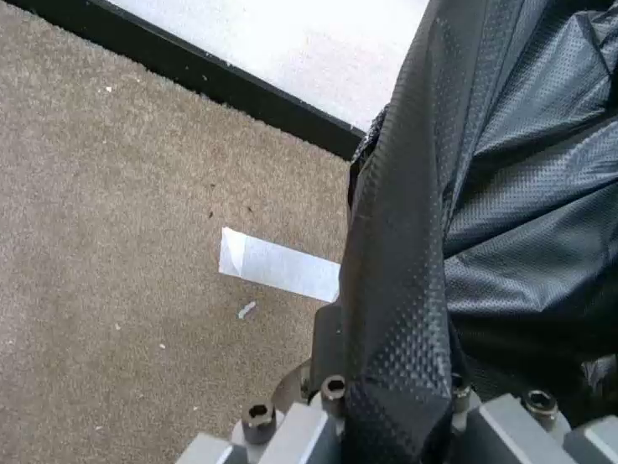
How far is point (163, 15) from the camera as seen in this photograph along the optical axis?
0.551 metres

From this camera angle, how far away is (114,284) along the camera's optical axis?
0.471 m

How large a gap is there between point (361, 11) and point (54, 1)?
1.245 ft

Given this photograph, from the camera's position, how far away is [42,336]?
0.423 meters

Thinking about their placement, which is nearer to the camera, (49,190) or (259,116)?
(49,190)

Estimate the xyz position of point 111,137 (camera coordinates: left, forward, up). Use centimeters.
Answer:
(24.4, 53.6, 8.8)

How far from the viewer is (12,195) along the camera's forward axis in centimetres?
46.1

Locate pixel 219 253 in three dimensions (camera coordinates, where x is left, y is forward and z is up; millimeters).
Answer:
(114, 540, -22)

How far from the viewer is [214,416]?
1.518ft

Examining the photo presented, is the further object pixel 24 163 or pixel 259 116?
pixel 259 116

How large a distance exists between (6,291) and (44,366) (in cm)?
6.9

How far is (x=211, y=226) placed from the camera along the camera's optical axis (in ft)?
1.803

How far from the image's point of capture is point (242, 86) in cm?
60.8

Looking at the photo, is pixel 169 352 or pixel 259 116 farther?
pixel 259 116

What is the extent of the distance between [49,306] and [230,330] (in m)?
0.186

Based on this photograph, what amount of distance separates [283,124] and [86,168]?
27.4cm

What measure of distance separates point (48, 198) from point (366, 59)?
41.0cm

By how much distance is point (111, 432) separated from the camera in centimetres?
41.5

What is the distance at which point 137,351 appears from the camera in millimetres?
454

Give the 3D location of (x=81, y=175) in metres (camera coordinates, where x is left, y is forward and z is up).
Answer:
(0.263, 0.501, 0.048)

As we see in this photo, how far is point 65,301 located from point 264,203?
0.260 meters
